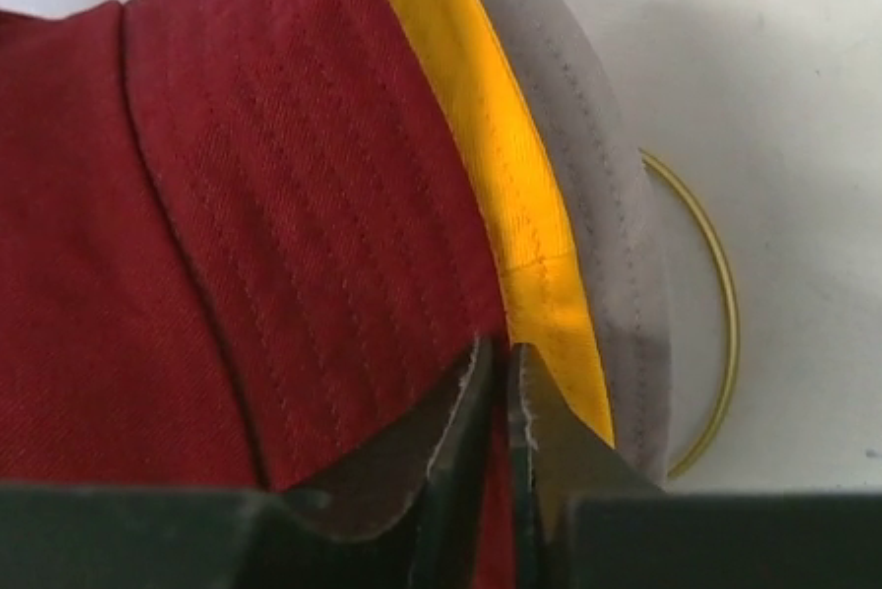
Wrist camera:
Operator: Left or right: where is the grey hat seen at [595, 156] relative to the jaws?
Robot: right
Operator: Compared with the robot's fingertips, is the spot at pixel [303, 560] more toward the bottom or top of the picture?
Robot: bottom
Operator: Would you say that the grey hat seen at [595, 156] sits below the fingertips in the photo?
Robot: no
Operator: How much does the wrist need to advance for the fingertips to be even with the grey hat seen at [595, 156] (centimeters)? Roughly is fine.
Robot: 4 cm
